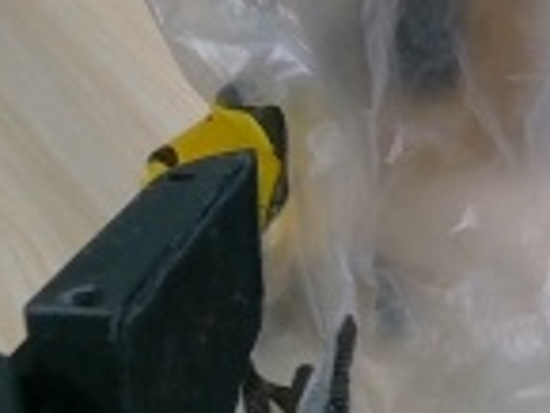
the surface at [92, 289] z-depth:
7.4 centimetres
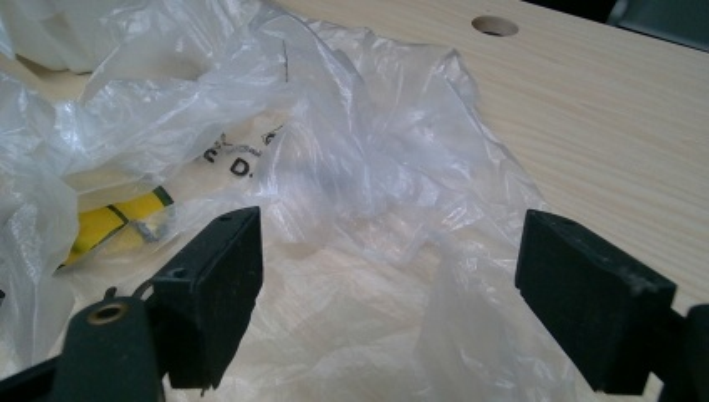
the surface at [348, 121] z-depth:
20.6 centimetres
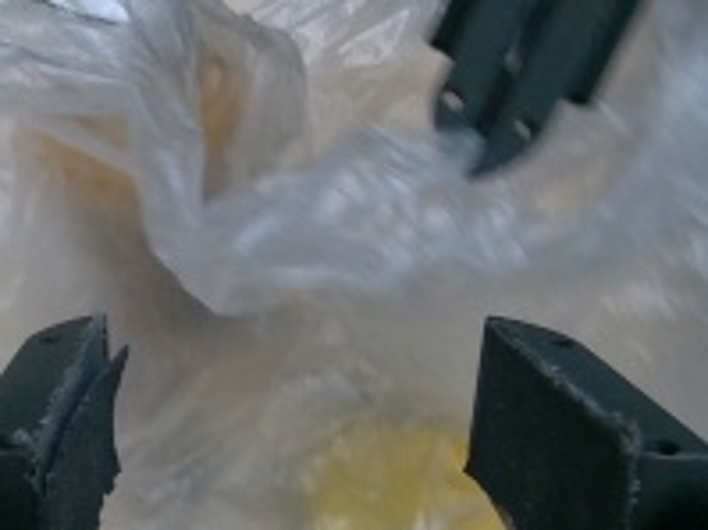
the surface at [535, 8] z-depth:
13.1 centimetres
